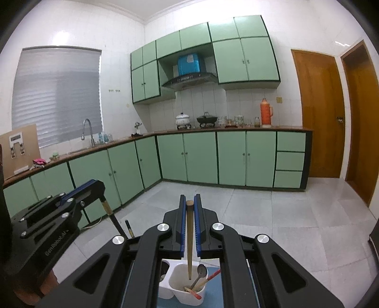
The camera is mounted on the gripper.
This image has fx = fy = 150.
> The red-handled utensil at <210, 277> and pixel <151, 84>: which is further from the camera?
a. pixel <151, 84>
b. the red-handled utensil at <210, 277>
a.
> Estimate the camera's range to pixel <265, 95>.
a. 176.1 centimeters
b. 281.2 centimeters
a.
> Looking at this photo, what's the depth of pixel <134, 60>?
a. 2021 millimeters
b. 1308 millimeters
a.
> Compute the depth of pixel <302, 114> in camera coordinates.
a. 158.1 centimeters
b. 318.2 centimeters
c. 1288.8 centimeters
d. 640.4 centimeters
a.
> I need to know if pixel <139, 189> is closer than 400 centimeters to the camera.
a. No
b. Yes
b.
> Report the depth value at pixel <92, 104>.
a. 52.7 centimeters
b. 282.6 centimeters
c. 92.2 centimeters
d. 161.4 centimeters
d.
